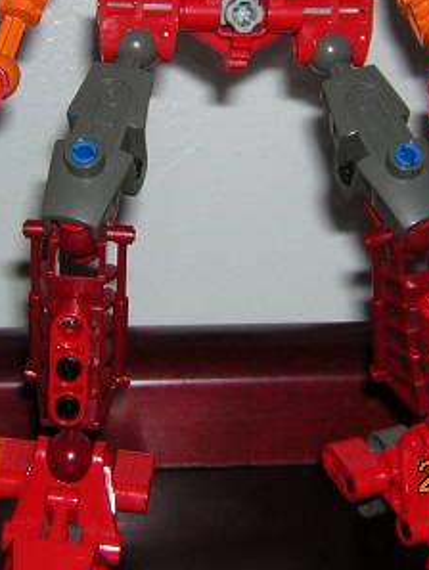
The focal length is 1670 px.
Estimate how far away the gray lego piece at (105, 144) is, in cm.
34.4
